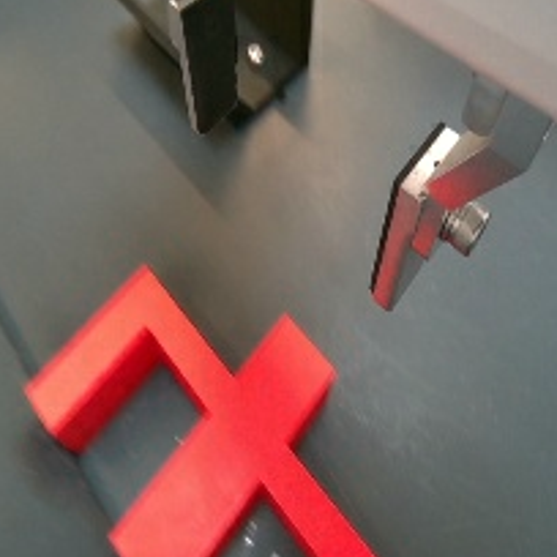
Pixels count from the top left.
distance point (156, 361) and point (263, 96)
Measure in metres. Tell me briefly.
Measured in 3D, the distance from point (156, 361) to point (263, 96) is 0.152m.
Report the depth value at point (356, 394). Measure in metres. Tell me briefly.
Point (356, 394) is at a depth of 0.218m.
Tell me the distance from the viewpoint to point (339, 438). Measure in metres. Tell me briefly.
Point (339, 438) sits 0.209m from the camera.
I'd like to know the distance between point (132, 189) and point (339, 438). Measure in metres. Tell me briefly.
Taking depth into account, point (132, 189) and point (339, 438) are 0.167m apart.
In three-dimensional space, how far apart are point (154, 301) and point (438, 402) in metres? Tell me briefly.
The vector from point (154, 301) to point (438, 402) has a length of 0.146m.
What's the depth to point (154, 301) in metres? Tell me briefly.
Relative to the camera, point (154, 301) sits at a depth of 0.202m.
What's the depth to point (263, 96) in metres? Tell me briefly.
The range from the camera to point (263, 96) is 0.288m.
